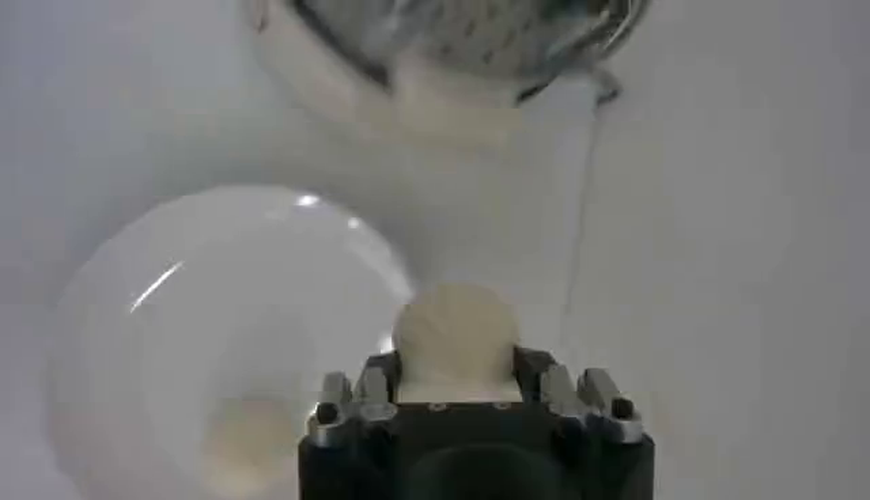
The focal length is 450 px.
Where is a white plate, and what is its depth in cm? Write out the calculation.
Pixel: (239, 295)
Edges: (123, 231), (255, 393)
Size in pixels = √((255 - 123)² + (393 - 231)²) = 209 px
True size ≈ 17.3 cm
Depth = focal length × true size / size in pixels = 450 × 17.3 / 209 = 37.2 cm
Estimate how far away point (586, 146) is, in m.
0.565
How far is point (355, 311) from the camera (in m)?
0.432
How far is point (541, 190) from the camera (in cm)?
53.5
